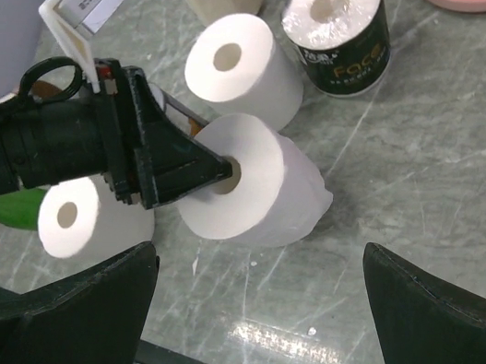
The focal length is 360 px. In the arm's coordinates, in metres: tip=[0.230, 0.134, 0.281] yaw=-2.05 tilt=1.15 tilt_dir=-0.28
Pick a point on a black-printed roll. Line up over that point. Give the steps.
Black-printed roll: pixel (335, 27)
Spot straight below the gripper: (375, 276)
Gap right in the image ≈ -0.004 m
Gap up in the image ≈ 0.233 m
Image right, in the arm's axes = (cos(yaw), sin(yaw)) = (cos(-2.05), sin(-2.05)) = (-0.461, -0.887)
Image up, in the arm's axes = (-sin(yaw), cos(yaw)) = (0.887, -0.461)
Move = gap right · image right + gap up · image up = -0.004 · (-0.461, -0.887) + 0.233 · (0.887, -0.461) = (0.209, -0.104) m
Goal = tip + move = (0.230, 0.134) + (0.209, -0.104) = (0.439, 0.030) m
Length of the move = √(0.209² + (-0.104)²) = 0.233 m
Lined up already (within 0.02 m)? 0.233 ≥ 0.02, so no
